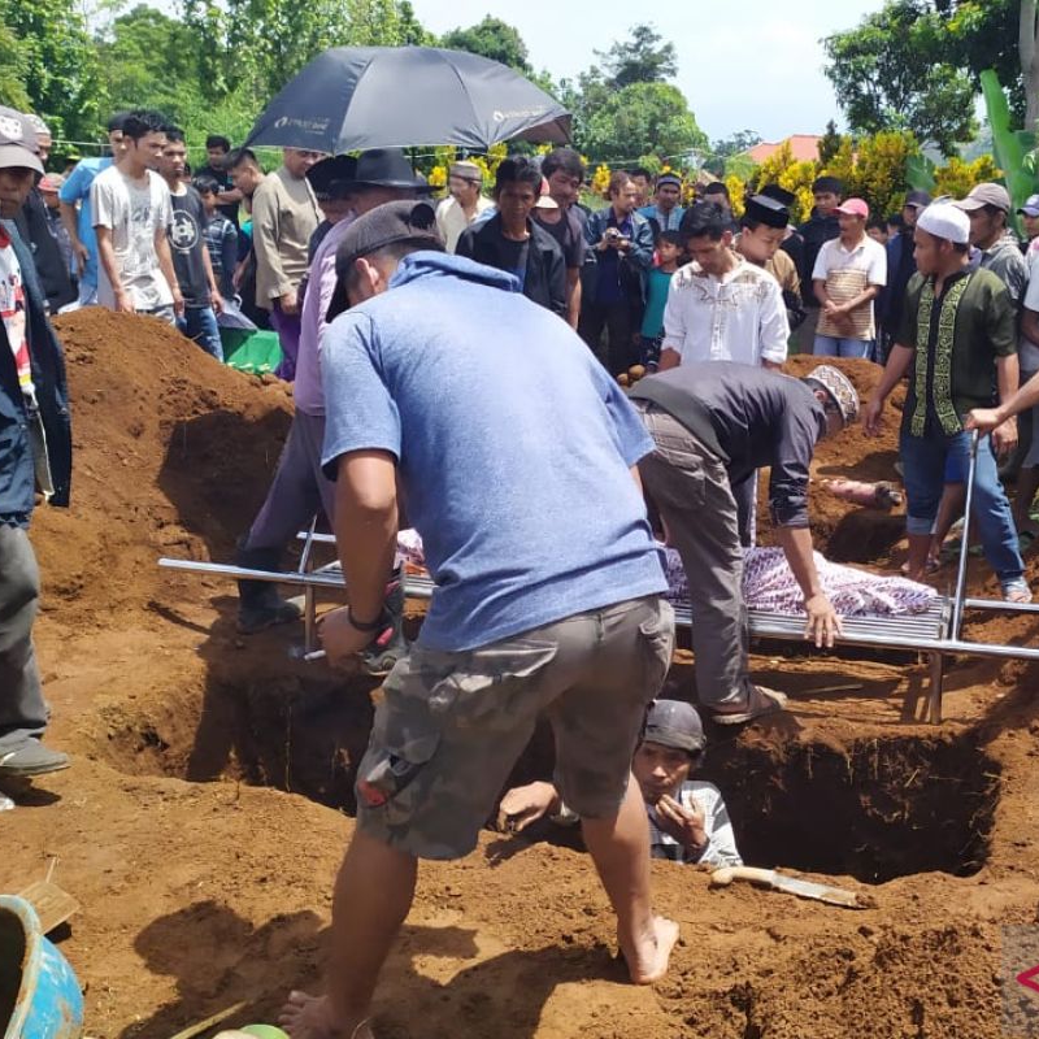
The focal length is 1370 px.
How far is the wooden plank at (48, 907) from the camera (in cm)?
383.2
